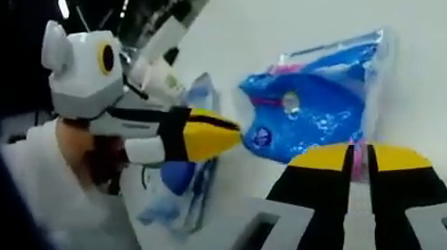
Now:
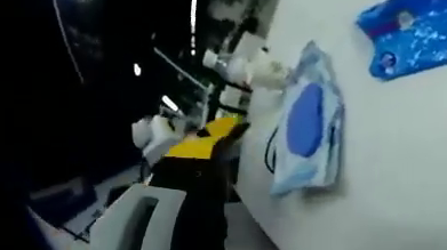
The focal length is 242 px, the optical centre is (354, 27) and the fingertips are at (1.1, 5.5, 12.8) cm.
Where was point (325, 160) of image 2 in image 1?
[187, 208]
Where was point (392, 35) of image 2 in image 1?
[274, 112]
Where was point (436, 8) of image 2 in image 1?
[323, 104]
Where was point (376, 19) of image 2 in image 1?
[262, 91]
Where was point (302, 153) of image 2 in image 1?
[171, 188]
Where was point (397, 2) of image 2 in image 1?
[286, 81]
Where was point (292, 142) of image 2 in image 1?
[164, 171]
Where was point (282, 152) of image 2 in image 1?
[155, 177]
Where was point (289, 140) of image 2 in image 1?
[163, 169]
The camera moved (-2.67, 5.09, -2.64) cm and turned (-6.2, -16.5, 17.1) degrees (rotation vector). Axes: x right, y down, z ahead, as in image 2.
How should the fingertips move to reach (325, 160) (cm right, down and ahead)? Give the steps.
In image 1: (187, 208)
Lens distortion: too large to triangulate
Depth by eye ≈ 21.4 cm
Right of the camera ≈ -3.0 cm
Down from the camera ≈ 13.4 cm
Offset = (right, down, depth) - fingertips = (-3.0, 13.4, 21.4) - (1.1, 5.5, 12.8) = (-4.1, 7.9, 8.6) cm
Between the fingers? no
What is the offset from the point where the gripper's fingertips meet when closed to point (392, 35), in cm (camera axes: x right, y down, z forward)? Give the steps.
In image 1: (274, 112)
Lens distortion: too large to triangulate
Depth by eye ≈ 22.7 cm
Right of the camera = (x - centre x) · depth / focal length = (392 - 354) · 22.7 / 242 = 3.6 cm
Down from the camera = (y - centre y) · depth / focal length = (35 - 27) · 22.7 / 242 = 0.8 cm
Offset = (right, down, depth) - fingertips = (3.6, 0.8, 22.7) - (1.1, 5.5, 12.8) = (2.5, -4.7, 9.9) cm
Between the fingers? no
